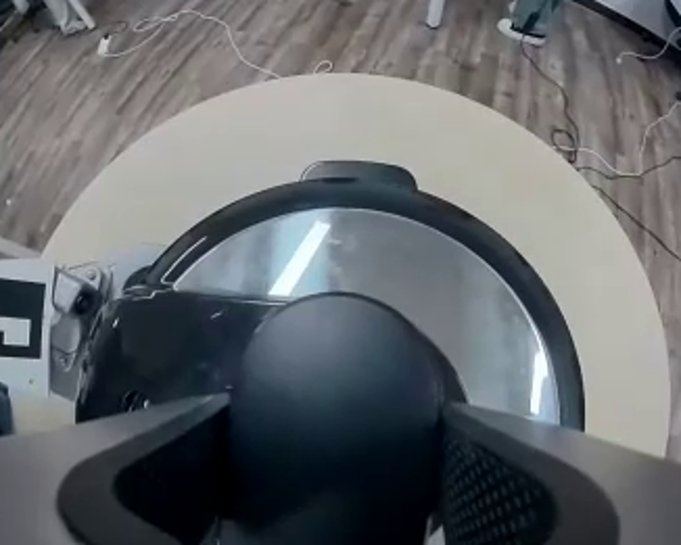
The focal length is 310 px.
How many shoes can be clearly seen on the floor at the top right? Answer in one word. One
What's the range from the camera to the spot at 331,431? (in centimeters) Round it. 10
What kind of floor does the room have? The room has a grey-brown floor with a wood plank look.
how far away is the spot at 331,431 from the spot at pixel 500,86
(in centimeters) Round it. 184
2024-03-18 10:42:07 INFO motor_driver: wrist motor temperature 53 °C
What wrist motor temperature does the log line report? The log line reports a wrist motor temperature of 53 °C.
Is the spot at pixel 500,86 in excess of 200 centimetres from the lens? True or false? false
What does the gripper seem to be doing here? It seems to be reaching over or handling a black appliance with a shiny, see-through lid.
